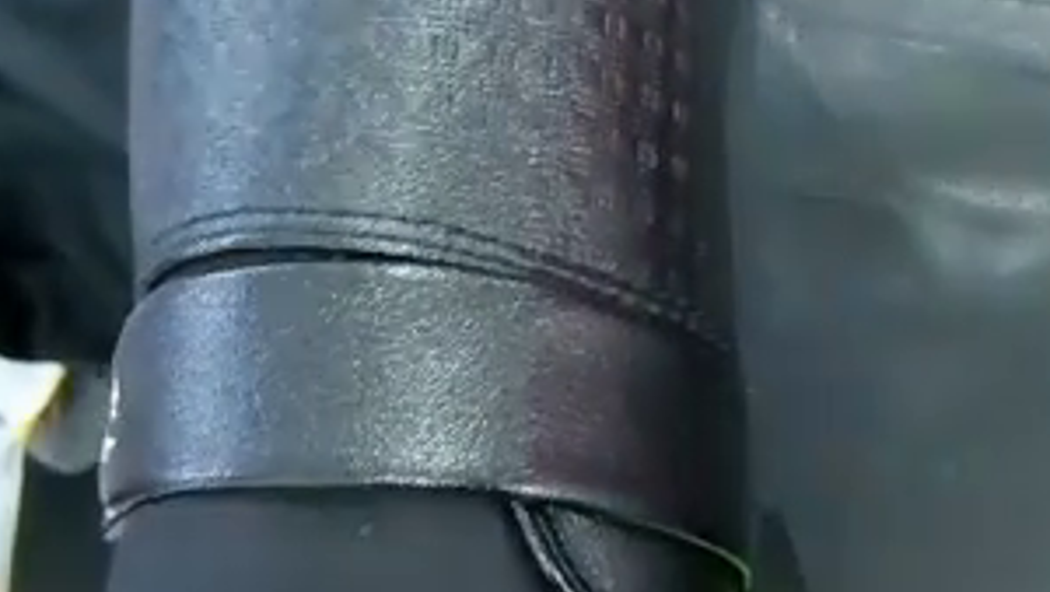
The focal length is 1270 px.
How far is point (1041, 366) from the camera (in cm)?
22.9
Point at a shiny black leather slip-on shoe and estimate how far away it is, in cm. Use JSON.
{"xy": [425, 495], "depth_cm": 10.3}
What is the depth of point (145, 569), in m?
0.104
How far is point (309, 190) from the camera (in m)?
0.108
